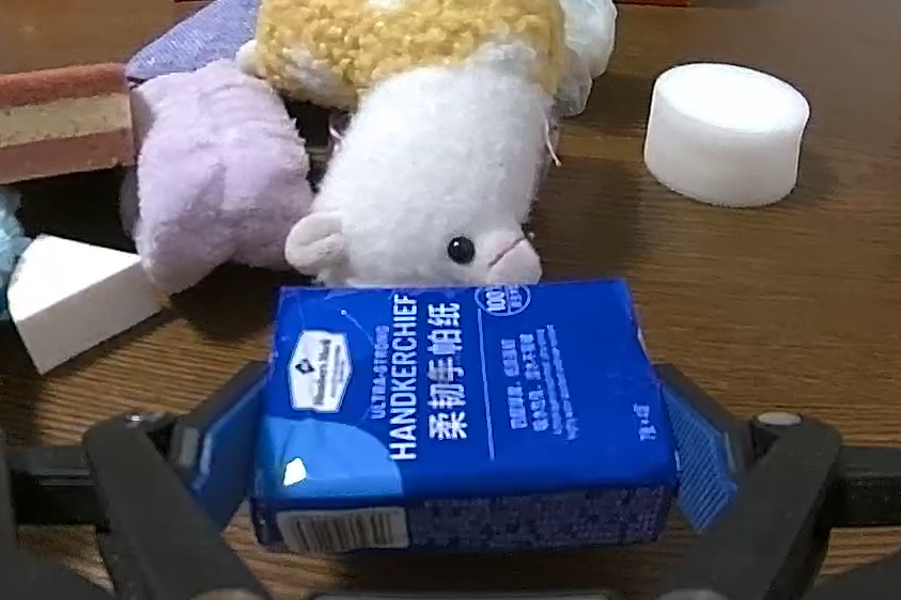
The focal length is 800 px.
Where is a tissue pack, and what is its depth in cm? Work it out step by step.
Position in the image: (429, 420)
Edge pixels: (262, 423), (664, 413)
Size in pixels = √((664 - 262)² + (423 - 413)²) = 402 px
True size ≈ 6.3 cm
Distance from the camera = focal length · true size / size in pixels = 800 · 6.3 / 402 = 12.5 cm
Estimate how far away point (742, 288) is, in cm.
23.2
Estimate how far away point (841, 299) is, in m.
0.226
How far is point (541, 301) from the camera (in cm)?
14.3
